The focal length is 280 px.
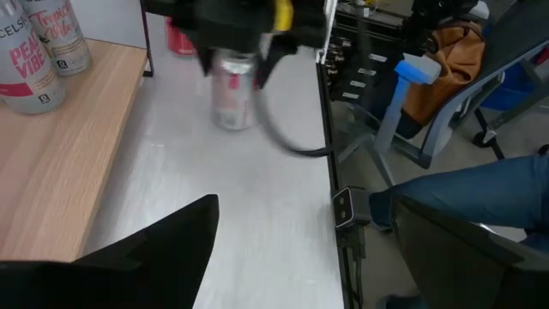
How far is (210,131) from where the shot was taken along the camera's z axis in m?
0.40

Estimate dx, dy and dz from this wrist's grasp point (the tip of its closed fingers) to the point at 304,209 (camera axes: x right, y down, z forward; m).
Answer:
(0.028, 0.051, 0.263)

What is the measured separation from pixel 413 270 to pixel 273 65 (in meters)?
0.26

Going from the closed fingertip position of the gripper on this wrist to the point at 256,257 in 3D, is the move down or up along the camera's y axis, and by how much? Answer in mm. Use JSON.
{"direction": "down", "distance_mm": 97}

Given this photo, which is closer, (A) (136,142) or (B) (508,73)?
(A) (136,142)

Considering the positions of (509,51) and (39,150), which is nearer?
(39,150)

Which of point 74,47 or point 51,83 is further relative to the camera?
point 74,47

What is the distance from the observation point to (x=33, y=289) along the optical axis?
0.04 meters

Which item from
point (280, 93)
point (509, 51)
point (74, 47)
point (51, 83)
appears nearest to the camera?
point (51, 83)

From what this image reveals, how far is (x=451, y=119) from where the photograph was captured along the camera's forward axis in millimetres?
1043

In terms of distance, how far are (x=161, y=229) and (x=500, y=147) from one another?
2416 millimetres

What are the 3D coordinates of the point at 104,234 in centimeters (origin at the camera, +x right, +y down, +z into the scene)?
(-18.5, 8.3, 29.5)

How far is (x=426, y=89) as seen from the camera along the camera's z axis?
905mm

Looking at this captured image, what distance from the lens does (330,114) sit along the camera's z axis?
0.48m

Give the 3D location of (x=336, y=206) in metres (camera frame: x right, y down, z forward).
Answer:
(0.078, 0.064, 0.364)

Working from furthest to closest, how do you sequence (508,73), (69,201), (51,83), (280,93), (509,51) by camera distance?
(508,73) → (509,51) → (280,93) → (51,83) → (69,201)

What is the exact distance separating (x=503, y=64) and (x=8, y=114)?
1.05 meters

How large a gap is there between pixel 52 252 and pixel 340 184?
0.34m

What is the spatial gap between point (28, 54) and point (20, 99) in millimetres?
53

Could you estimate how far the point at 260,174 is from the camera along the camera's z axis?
0.38 m

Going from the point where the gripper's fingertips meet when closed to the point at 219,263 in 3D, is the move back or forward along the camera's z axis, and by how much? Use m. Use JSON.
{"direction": "forward", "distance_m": 0.201}

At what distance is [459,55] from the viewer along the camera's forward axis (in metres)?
0.95

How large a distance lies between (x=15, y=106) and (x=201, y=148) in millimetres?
195

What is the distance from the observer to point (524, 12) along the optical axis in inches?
34.84

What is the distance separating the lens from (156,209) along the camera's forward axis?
0.32 meters

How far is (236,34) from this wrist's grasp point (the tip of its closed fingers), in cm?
15.9

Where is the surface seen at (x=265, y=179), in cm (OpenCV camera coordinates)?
(-1.5, 3.0, 38.1)
